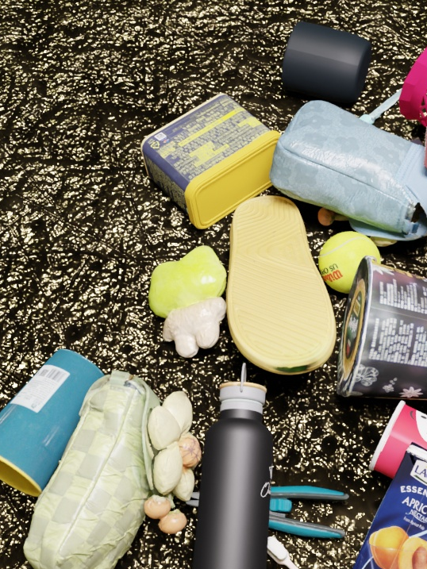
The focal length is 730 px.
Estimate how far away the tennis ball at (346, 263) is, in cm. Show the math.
Edge pixels: (324, 281), (370, 238)
Real size ~ 6.7 cm
Size in pixels = sqrt((370 - 324)**2 + (281 - 238)**2) = 63 px
Depth = focal length * real size / size in pixels = 730 * 6.7 / 63 = 77.6 cm
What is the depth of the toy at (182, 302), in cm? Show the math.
Edge pixels: (193, 249), (193, 356)
Real size ~ 11.1 cm
Size in pixels = 356 - 249 = 107 px
Depth = focal length * real size / size in pixels = 730 * 11.1 / 107 = 75.7 cm
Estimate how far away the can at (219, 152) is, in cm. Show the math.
Edge pixels: (175, 203), (279, 132)
Real size ~ 14.6 cm
Size in pixels = sqrt((279 - 175)**2 + (203 - 132)**2) = 126 px
Depth = focal length * real size / size in pixels = 730 * 14.6 / 126 = 84.6 cm
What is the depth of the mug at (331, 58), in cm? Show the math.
Edge pixels: (284, 51), (367, 73)
Real size ~ 10.9 cm
Size in pixels = sqrt((367 - 284)**2 + (73 - 51)**2) = 86 px
Depth = focal length * real size / size in pixels = 730 * 10.9 / 86 = 92.5 cm
